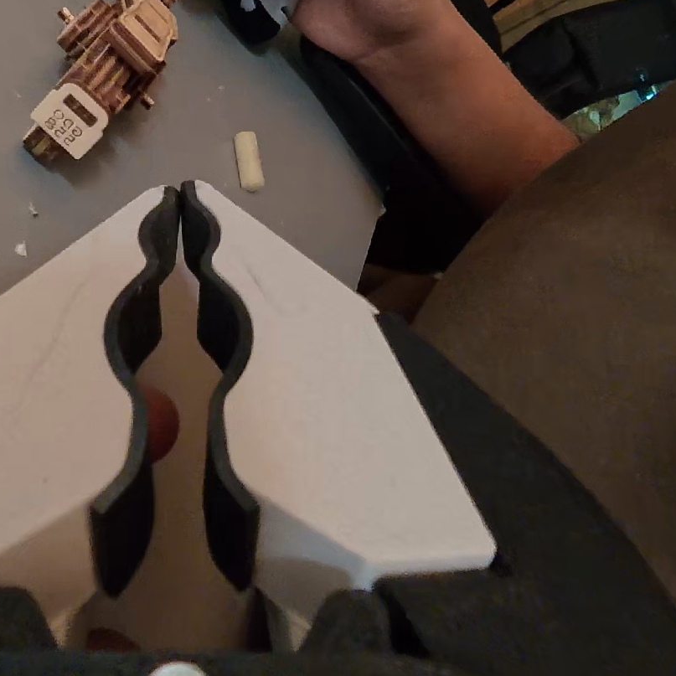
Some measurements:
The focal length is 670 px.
<question>I'd like to know which is nearer the camera: point <318, 218> or the white peg located at <248, 160>.</question>
<answer>The white peg located at <248, 160>.</answer>
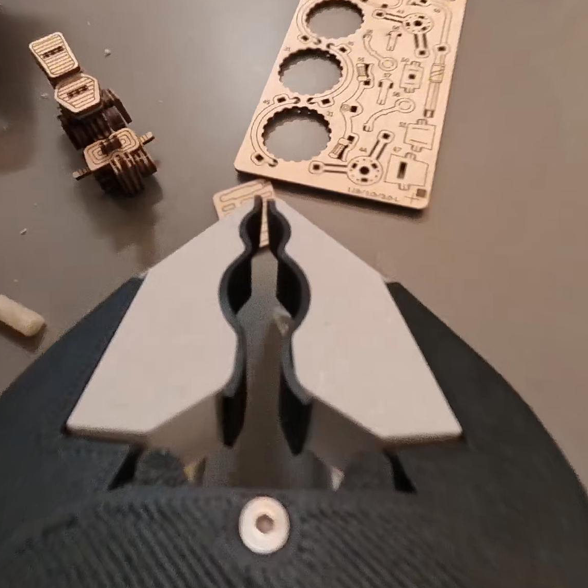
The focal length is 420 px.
<question>I'd like to know which is nearer the camera: point <350, 458> or the sheet located at <351, 117>.</question>
<answer>Point <350, 458>.</answer>
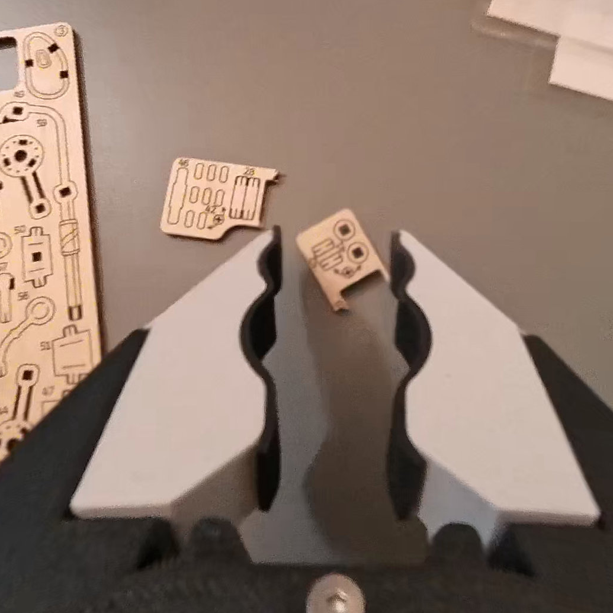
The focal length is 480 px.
<question>I'd like to know which is nearer the camera: point <177, 124> or point <95, 474>.</question>
<answer>Point <95, 474>.</answer>
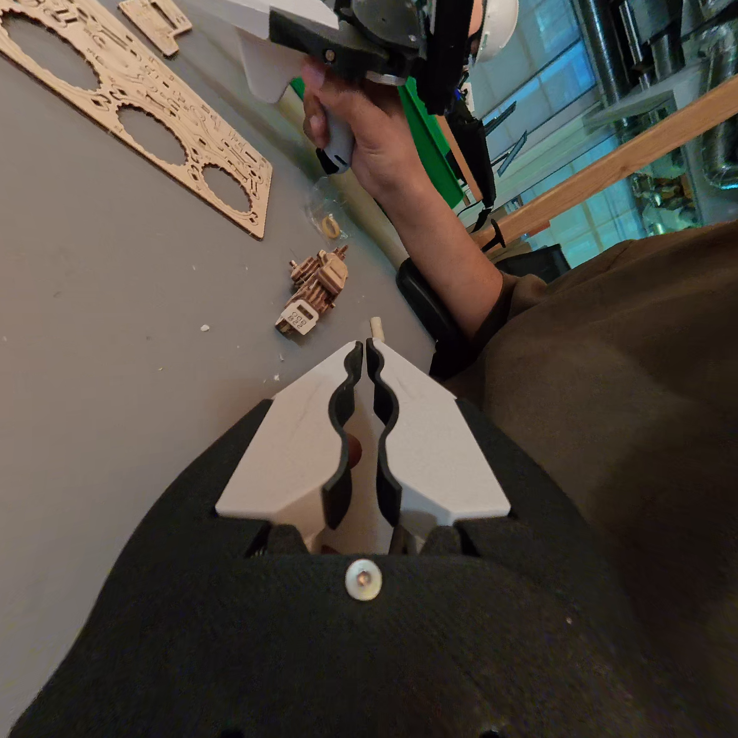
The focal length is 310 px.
<question>I'd like to know which is nearer the camera: the small pale peg located at <375, 328> or the partly built brown wooden model located at <315, 291>.</question>
<answer>The partly built brown wooden model.</answer>
